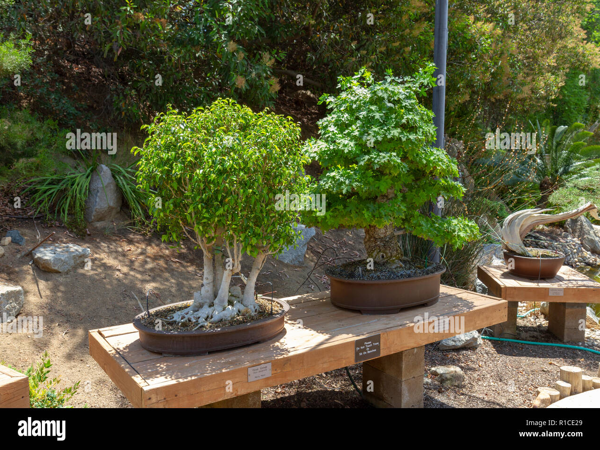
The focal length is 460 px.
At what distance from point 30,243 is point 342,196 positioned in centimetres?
326

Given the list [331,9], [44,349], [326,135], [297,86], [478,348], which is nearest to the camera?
[326,135]

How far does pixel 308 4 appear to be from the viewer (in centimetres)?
604

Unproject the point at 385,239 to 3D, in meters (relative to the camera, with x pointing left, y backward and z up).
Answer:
(-0.58, -3.11, -0.10)

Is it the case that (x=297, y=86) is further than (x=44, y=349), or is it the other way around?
(x=297, y=86)

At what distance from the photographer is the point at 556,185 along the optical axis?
10200mm

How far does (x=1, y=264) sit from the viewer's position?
4.12 meters

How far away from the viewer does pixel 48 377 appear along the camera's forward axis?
10.1 ft

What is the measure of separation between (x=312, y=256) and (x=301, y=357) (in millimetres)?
3763

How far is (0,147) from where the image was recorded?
4.16 meters

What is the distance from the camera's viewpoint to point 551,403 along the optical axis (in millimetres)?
3001

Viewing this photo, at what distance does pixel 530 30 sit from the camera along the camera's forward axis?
9.01m

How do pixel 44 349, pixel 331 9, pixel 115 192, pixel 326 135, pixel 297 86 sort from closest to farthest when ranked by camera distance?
pixel 326 135
pixel 44 349
pixel 115 192
pixel 331 9
pixel 297 86

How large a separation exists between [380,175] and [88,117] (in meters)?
4.51

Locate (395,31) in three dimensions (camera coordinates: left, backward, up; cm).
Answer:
(-123, -596, 249)

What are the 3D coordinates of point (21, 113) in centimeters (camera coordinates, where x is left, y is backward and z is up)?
(290, -483, 116)

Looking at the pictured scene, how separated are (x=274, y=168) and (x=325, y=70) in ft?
16.2

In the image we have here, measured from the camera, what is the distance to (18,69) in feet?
12.8

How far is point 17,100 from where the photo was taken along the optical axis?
553 cm

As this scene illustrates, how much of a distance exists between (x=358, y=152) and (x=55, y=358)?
104 inches

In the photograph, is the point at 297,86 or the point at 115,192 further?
the point at 297,86

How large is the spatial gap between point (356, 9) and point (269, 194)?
5.09 meters

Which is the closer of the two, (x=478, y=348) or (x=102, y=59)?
(x=478, y=348)
